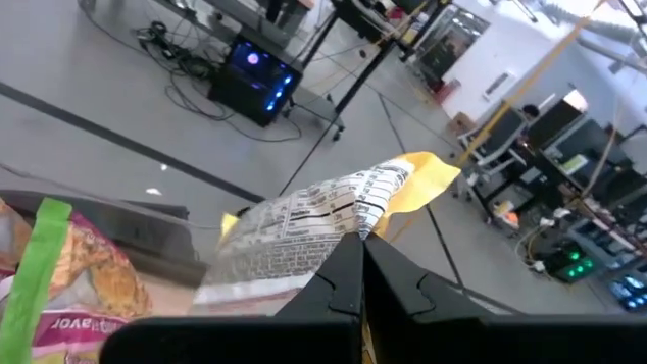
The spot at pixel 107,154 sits 1.44 m from the camera.
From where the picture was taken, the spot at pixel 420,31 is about 2.32 m away.
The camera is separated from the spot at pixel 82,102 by 1.55 m.
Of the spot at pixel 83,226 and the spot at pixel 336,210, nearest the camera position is the spot at pixel 336,210.
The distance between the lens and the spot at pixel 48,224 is 0.18 m.
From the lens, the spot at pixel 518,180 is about 3.87 m away.
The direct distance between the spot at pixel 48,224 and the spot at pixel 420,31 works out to 2.54 m.
